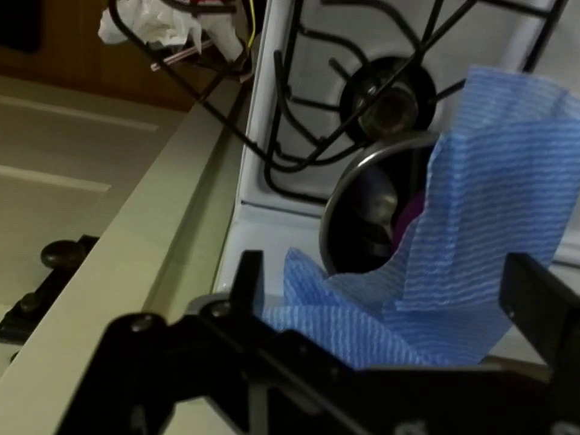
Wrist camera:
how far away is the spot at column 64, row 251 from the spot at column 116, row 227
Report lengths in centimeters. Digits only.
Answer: 10.7
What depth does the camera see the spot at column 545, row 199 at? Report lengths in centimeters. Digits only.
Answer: 33.3
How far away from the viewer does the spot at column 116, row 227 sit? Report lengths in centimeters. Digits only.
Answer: 58.9
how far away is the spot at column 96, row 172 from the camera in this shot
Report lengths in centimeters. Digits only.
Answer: 96.4
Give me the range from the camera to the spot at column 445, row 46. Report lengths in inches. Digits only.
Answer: 16.8
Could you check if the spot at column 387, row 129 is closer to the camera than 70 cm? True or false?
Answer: true
